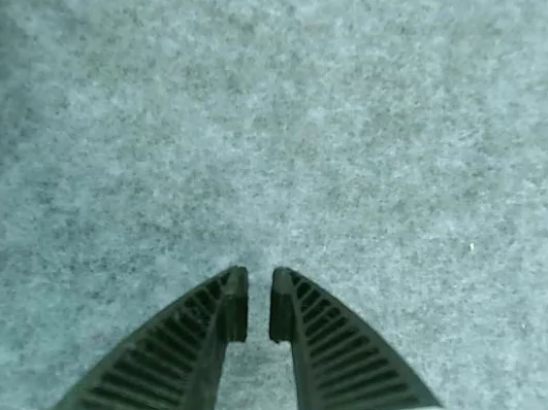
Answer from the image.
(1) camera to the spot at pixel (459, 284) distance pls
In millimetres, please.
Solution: around 137mm
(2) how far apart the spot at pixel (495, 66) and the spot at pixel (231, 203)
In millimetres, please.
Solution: around 92mm
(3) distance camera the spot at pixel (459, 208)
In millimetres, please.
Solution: around 139mm
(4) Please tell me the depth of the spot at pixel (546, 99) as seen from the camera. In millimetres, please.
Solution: around 142mm
